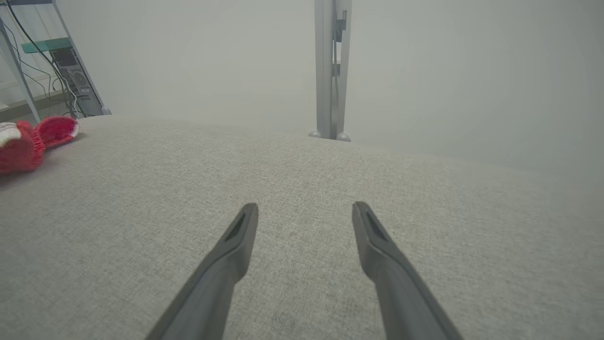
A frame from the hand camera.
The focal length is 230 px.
Compute the depth of the surface at column 504, row 284 in camera coordinates.
Answer: 120 millimetres
How far away from the viewer does the surface at column 126, row 73 sit?
Answer: 812 millimetres
I'm checking: the surface at column 276, row 320 further than 160 millimetres from the camera?
Answer: no
Which is at a greater distance from the camera, the surface at column 88, row 17 or the surface at column 542, row 170?
Answer: the surface at column 88, row 17
Please estimate how far the surface at column 504, row 284 lies from the surface at column 148, row 173.
Answer: 289 millimetres
Please determine how far apart the surface at column 542, row 170 and the surface at column 73, row 105 are.
Answer: 2083 millimetres
I'm trying to tell which is farther from the camera, the surface at column 73, row 105 or the surface at column 148, row 173.
Answer: the surface at column 73, row 105
For the log: distance between the surface at column 276, row 320 and the surface at column 126, row 73?
Answer: 1047 millimetres
